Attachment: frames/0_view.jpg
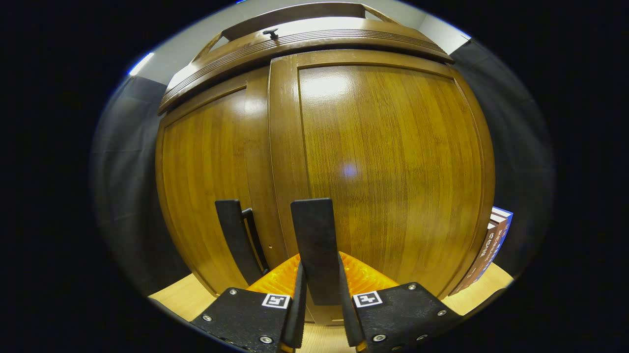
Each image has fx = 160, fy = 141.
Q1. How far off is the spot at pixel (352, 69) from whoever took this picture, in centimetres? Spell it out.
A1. fourteen centimetres

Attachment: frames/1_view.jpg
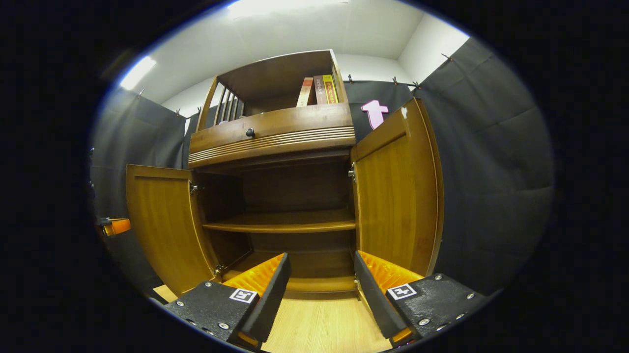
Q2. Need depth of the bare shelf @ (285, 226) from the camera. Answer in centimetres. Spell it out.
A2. forty-nine centimetres

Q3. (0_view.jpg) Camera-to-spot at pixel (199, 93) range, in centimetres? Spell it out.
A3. seventeen centimetres

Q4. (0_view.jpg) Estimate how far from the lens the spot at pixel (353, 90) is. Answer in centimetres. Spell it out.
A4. fourteen centimetres

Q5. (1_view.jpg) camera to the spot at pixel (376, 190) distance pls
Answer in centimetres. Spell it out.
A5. twenty-nine centimetres

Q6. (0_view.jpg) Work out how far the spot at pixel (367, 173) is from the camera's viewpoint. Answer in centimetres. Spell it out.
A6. fifteen centimetres

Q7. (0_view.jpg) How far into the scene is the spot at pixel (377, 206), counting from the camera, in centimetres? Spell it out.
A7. fifteen centimetres

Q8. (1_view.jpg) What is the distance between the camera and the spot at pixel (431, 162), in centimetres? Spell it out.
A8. thirteen centimetres

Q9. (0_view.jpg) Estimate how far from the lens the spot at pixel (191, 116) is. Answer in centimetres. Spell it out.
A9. eighteen centimetres

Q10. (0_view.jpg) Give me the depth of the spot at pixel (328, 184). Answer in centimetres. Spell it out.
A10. sixteen centimetres

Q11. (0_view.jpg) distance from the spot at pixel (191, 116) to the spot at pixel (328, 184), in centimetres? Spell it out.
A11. twenty-five centimetres

